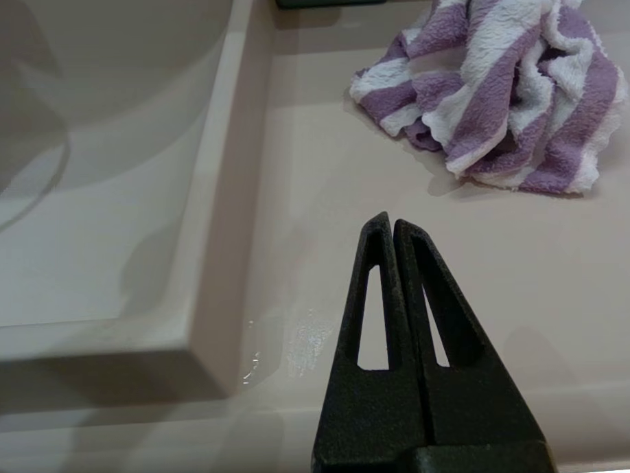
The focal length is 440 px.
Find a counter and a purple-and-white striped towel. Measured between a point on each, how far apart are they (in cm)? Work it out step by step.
Counter: pixel (609, 274), depth ≈ 23.4 cm
Purple-and-white striped towel: pixel (499, 103), depth ≈ 23.8 cm
Gap across the image ≈ 10.9 cm
Depth gap = 23.8 - 23.4 = 0.4 cm
Straight-line distance = √(gap across the image² + depth gap²) = √(10.9² + 0.4²) = 10.9 cm
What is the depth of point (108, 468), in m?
0.198
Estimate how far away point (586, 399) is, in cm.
19.7
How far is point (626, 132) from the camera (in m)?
0.294
